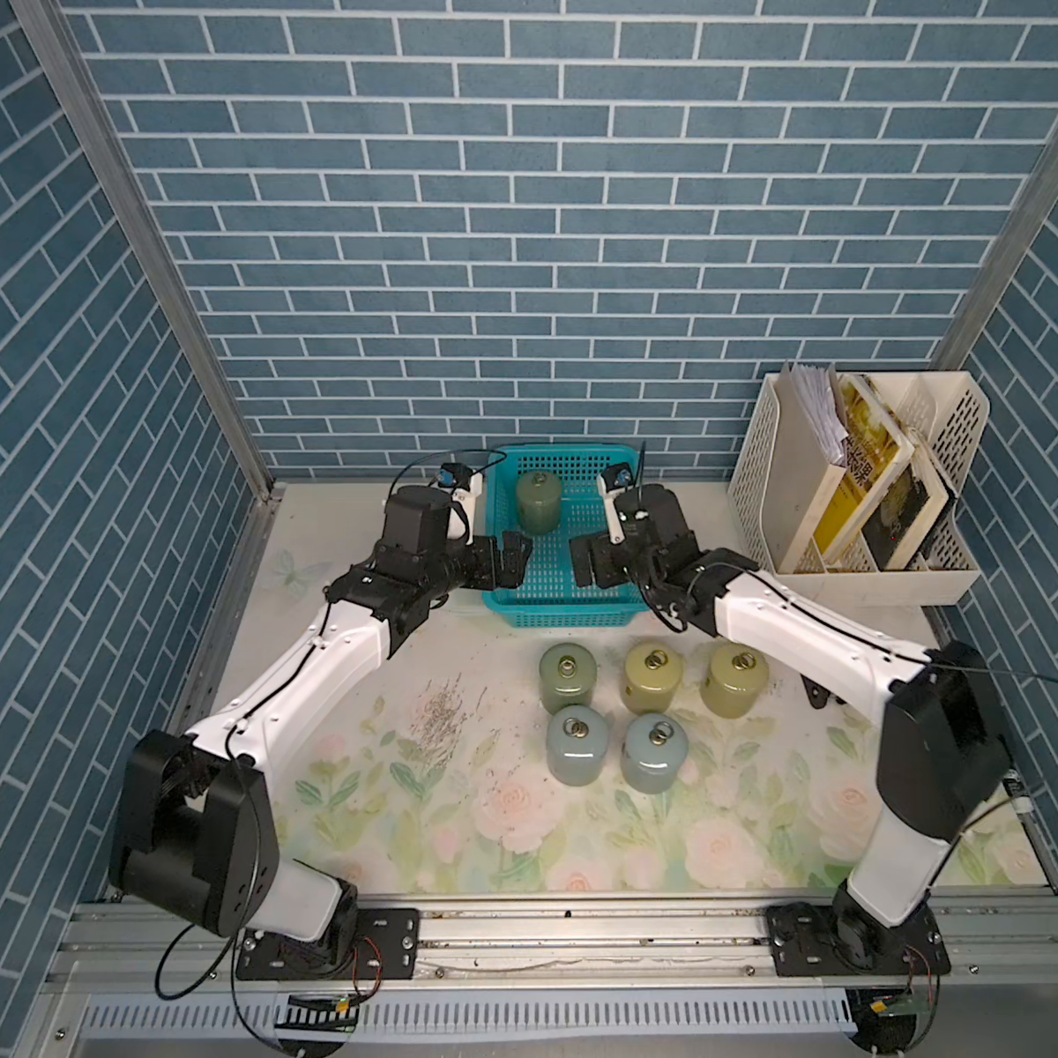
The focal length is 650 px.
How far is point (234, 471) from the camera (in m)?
1.194
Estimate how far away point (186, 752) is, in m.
0.445
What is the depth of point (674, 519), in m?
0.673
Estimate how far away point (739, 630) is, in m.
0.608
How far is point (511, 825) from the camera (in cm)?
84.2
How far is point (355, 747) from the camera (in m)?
0.910
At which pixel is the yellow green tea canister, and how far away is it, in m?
(567, 672), 0.879 m
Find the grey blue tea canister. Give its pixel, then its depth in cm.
(578, 735), 82.2 cm
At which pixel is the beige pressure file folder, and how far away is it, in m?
(804, 476), 0.844 m
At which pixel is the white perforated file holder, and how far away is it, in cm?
(845, 486), 101.8 cm
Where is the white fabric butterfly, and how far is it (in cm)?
(283, 562), 112.1 cm
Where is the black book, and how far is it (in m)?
(901, 520), 1.003 m
